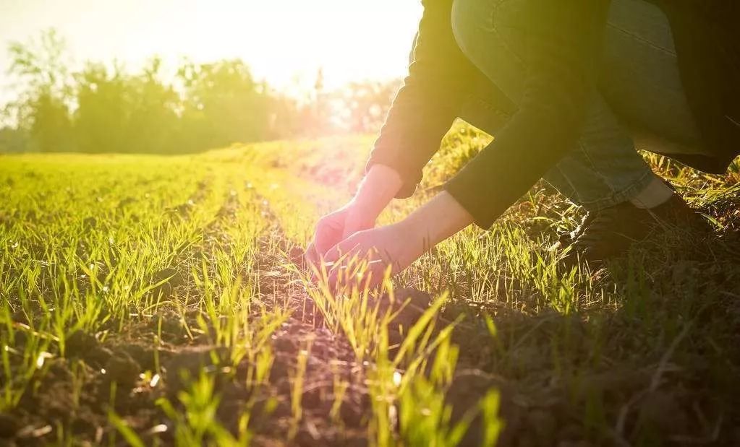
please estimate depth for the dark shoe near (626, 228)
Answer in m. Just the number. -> 1.044
